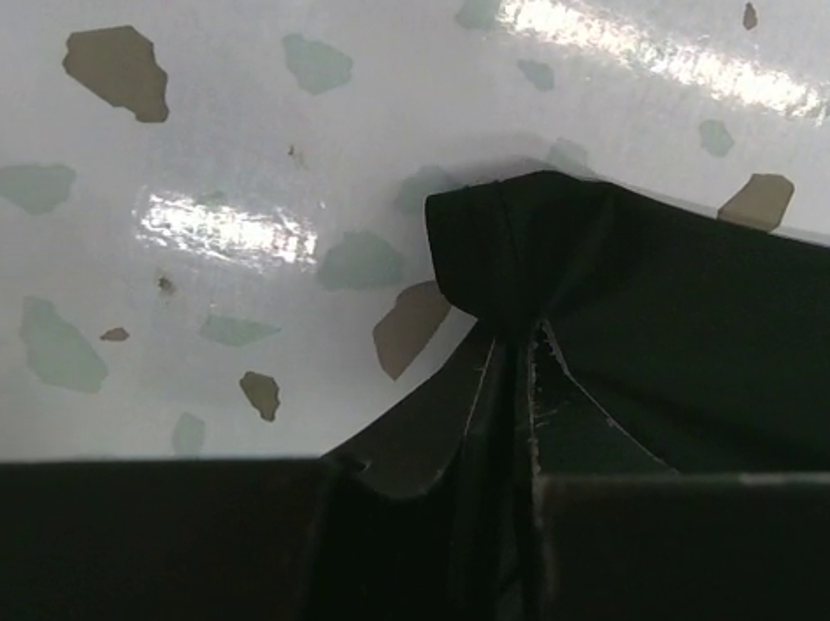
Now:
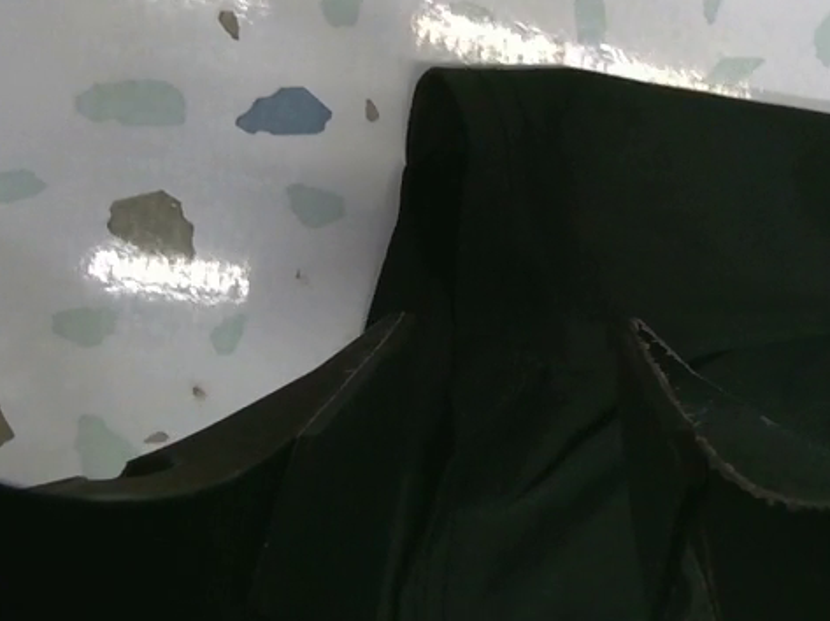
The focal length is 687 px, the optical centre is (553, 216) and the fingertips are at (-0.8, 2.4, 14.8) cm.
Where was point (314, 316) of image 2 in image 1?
[308, 203]
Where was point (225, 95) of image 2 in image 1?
out of view
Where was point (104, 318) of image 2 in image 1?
[56, 180]
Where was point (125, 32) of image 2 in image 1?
out of view
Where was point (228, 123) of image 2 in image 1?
out of view
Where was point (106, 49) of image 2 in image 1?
out of view
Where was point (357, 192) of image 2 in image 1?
[368, 49]
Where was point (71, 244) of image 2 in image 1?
[19, 82]
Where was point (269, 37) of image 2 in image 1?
out of view
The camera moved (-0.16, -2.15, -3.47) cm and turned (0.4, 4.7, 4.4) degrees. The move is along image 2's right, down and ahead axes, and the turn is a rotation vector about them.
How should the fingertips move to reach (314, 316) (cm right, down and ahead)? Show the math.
In image 1: (308, 203)
Lens distortion: small
With the camera's turn undone = (308, 203) rotated by (-0.4, -4.7, -4.4) degrees = (242, 229)
Parallax in y = 229 - 316 = -87 px
Pixels from centre = 229 - 216 = 13 px
Depth = (focal length * move down - pixels from centre * move ahead) / parallax = (687 * (-2.15) - 13 * (-3.47)) / (-87) = (-1477.05 - (-45.11)) / (-87) = -1431.94 / (-87) = 16.5 cm
Right of the camera = (x - centre x) * depth / focal length = (314 - 553) * 16.5 / 687 = -5.7 cm
Down from the camera = (y - centre y) * depth / focal length = (316 - 216) * 16.5 / 687 = 2.4 cm
Offset = (right, down, depth) - fingertips = (-5.7, 2.4, 16.5) - (-0.8, 2.4, 14.8) = (-4.9, 0.0, 1.7) cm
Is that point where the fingertips would close? maybe
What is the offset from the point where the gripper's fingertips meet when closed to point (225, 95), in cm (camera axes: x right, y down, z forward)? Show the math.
In image 1: out of view, so can't triangulate
Depth ≈ 14.8 cm
Right of the camera = (x - centre x) * depth / focal length = (225 - 553) * 14.8 / 687 = -7.1 cm
Down from the camera = (y - centre y) * depth / focal length = (95 - 216) * 14.8 / 687 = -2.6 cm
Offset = (right, down, depth) - fingertips = (-7.1, -2.6, 14.8) - (-0.8, 2.4, 14.8) = (-6.3, -5.0, 0.0) cm
Is that point where the fingertips would close? no
